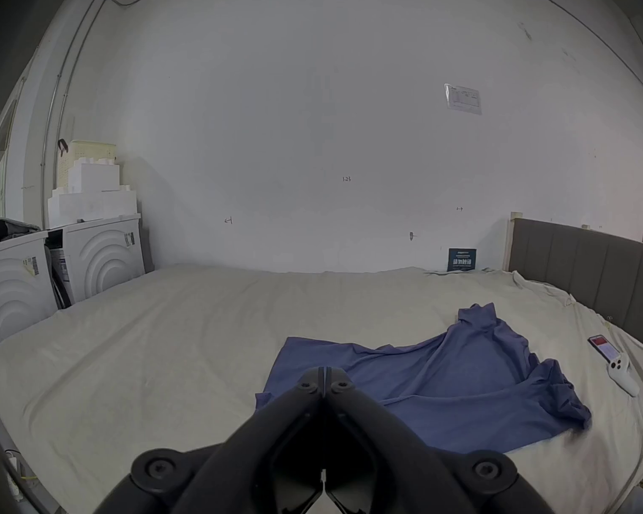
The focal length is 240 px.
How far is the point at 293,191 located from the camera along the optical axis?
1.19 m

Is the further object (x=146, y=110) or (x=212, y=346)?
(x=146, y=110)

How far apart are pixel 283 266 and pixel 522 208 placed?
1.44 meters

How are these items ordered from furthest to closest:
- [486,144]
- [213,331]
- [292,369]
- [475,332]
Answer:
[486,144]
[213,331]
[475,332]
[292,369]

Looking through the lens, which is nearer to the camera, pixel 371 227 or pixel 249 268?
pixel 371 227

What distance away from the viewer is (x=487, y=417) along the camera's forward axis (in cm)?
27.3

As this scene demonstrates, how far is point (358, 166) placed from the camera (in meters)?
1.13

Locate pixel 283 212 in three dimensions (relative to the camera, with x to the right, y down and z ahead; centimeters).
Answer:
(-19.7, -23.0, 121.5)

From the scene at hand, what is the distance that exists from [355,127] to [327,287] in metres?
0.80

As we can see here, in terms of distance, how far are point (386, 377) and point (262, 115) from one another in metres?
1.30

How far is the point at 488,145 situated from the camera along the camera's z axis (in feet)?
3.35

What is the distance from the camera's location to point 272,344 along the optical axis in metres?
0.53

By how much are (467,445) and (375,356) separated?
0.874 feet

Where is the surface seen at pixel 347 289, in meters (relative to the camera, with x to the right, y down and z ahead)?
(0.101, 0.123, 0.905)

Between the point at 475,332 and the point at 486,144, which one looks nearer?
the point at 475,332

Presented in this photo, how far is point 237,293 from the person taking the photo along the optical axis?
856mm

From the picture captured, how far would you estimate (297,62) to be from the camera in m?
1.03

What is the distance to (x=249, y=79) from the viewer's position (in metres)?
1.07

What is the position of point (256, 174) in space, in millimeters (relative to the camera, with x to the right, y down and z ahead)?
(-341, -438, 1188)

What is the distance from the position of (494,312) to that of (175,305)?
1013mm

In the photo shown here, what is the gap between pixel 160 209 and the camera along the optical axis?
1282 mm

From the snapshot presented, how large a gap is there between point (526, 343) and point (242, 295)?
2.924ft

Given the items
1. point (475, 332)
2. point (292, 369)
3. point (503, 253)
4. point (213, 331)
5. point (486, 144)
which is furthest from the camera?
point (503, 253)
